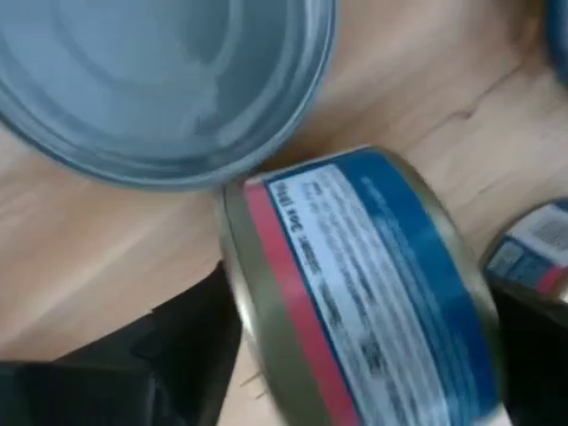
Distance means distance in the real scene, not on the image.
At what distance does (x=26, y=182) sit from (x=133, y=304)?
0.05 meters

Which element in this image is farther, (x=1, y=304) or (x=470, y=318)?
(x=1, y=304)

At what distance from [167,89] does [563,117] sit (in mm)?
133

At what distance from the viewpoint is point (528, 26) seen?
0.383ft

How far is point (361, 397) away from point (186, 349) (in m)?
0.03

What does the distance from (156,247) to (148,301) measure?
0.02 m

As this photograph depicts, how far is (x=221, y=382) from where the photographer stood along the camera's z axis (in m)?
0.09

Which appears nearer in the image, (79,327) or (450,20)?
(450,20)

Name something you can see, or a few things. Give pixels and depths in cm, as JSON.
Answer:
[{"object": "blue-and-red-labelled tin", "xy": [355, 278], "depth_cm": 7.1}]

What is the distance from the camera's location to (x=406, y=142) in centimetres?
12.8

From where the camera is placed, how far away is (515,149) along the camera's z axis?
13.2 centimetres

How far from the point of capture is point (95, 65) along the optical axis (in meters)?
0.08

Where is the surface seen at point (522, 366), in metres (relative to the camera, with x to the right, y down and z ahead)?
(0.049, 0.032, 0.074)

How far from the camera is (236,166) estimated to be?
9.3 centimetres

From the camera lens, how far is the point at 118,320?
14.5 centimetres

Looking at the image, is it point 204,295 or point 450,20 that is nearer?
point 204,295

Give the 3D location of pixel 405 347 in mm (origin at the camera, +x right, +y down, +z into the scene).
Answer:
(22, 25, 68)

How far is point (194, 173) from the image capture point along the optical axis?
93 mm
